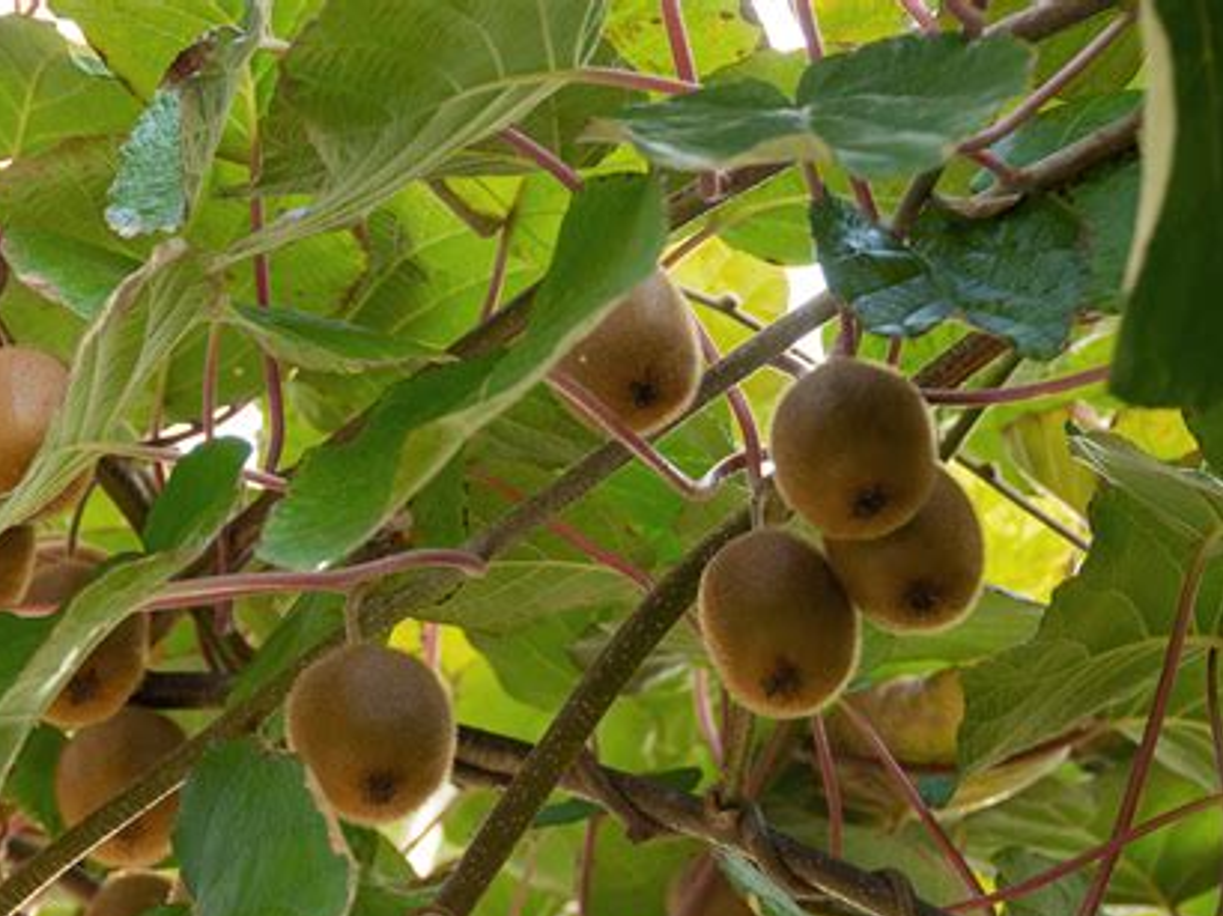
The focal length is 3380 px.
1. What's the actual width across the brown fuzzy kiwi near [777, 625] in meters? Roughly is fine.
The brown fuzzy kiwi near [777, 625]: about 0.06 m.
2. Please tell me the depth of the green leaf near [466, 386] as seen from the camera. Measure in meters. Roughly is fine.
0.93 m, roughly.
